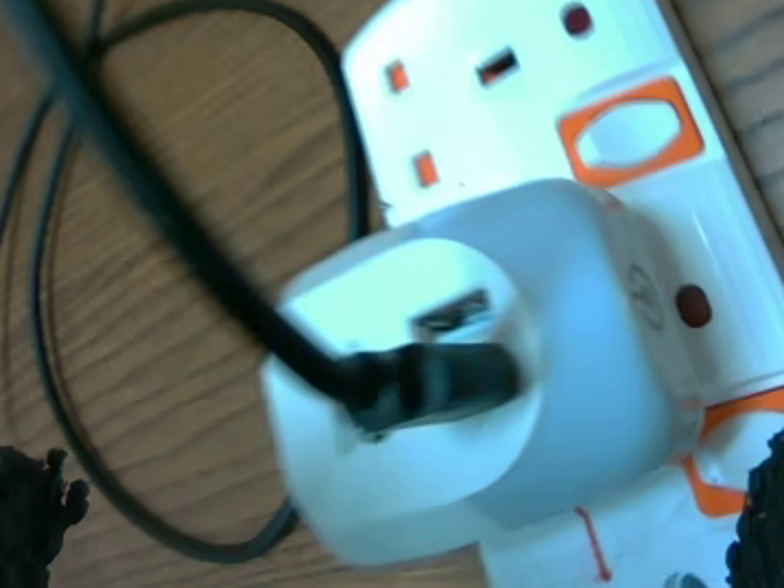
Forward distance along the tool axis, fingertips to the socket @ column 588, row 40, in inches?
~2.3 inches
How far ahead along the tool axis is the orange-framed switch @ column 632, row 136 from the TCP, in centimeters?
~4.7 centimeters
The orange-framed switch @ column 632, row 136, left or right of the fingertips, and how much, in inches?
right: 1.5 inches
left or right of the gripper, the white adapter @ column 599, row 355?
right
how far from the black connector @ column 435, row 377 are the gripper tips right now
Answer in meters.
~0.025 meters
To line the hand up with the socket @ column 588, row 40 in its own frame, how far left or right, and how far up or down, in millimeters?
right: 33 millimeters / up: 49 millimeters
